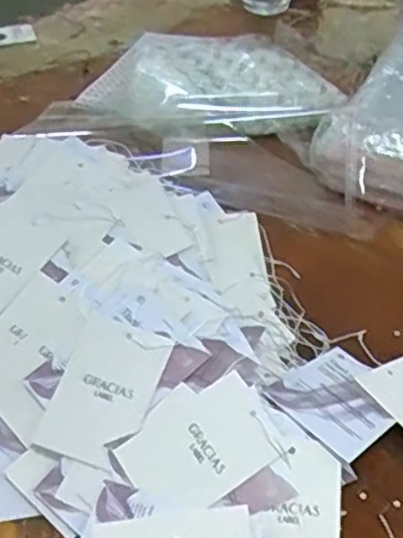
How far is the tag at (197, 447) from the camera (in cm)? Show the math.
Endpoints: (133, 487), (260, 398)
Actual size ~ 9.4 cm
Size in the image = sqrt((260 - 133)**2 + (487 - 398)**2) = 155 px
Focal length ~ 670 px
Distance from the camera = focal length * actual size / size in the image = 670 * 9.4 / 155 = 40.6 cm
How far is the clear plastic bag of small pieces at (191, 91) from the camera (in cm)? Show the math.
Endpoints: (47, 107), (329, 113)
Actual size ~ 33.5 cm
Size in the image = sqrt((329 - 47)**2 + (113 - 107)**2) = 282 px
Distance from the camera = focal length * actual size / size in the image = 670 * 33.5 / 282 = 79.6 cm
